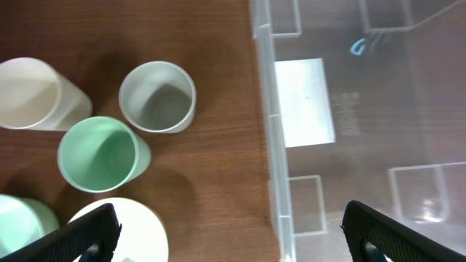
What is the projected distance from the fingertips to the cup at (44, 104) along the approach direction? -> 8.4 inches
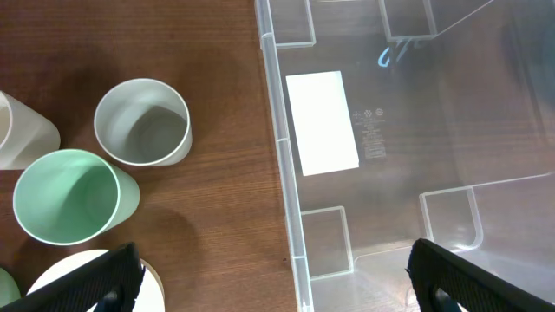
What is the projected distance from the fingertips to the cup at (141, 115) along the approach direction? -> 8.5 inches
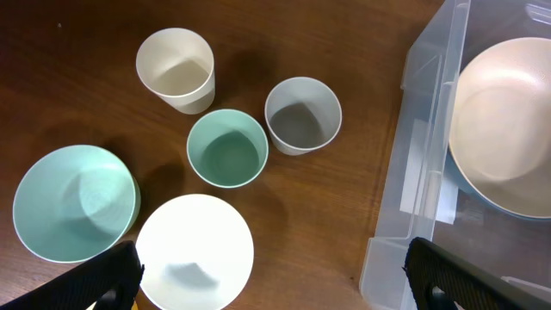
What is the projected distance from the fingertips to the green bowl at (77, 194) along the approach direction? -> 8.0 inches
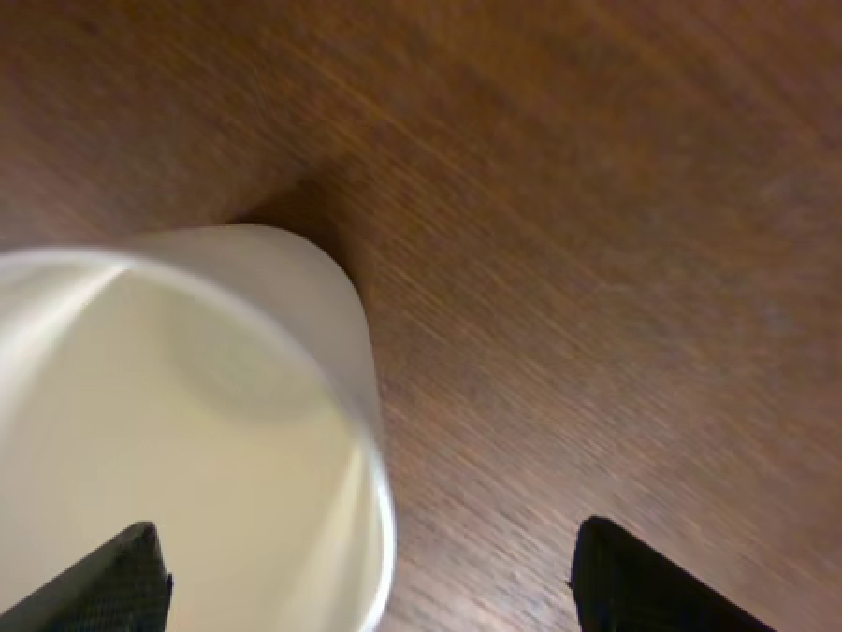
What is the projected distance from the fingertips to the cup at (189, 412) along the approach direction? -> 2.5 inches
